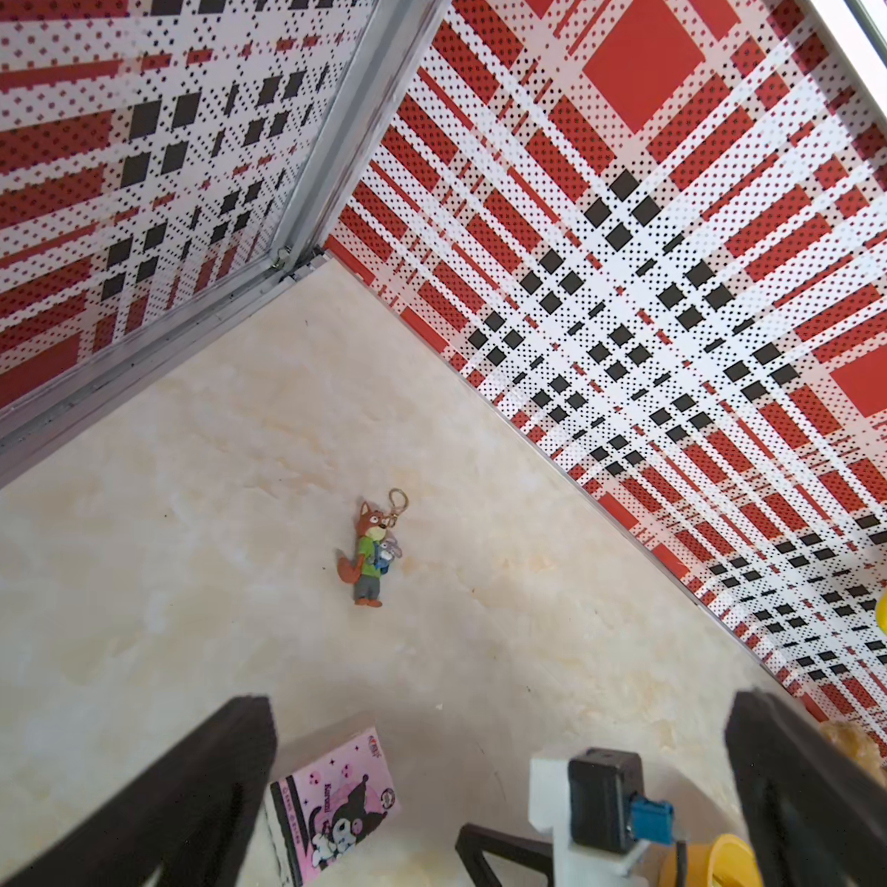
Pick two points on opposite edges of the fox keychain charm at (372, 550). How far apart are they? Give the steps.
True size ≈ 10.9 cm
Edge pixels: (353, 599), (398, 489)
Apparent size = √((398 − 353)² + (599 − 489)²) = 119 px
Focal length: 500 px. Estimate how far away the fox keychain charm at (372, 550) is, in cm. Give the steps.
Depth = focal length × true size ÷ apparent size = 500 × 10.9 ÷ 119 = 45.8 cm
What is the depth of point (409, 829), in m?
0.356
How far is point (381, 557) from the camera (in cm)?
41.8
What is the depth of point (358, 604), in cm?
39.9
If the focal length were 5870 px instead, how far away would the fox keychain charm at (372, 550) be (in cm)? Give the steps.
Depth = focal length × true size ÷ apparent size = 5870 × 10.9 ÷ 119 = 537.7 cm
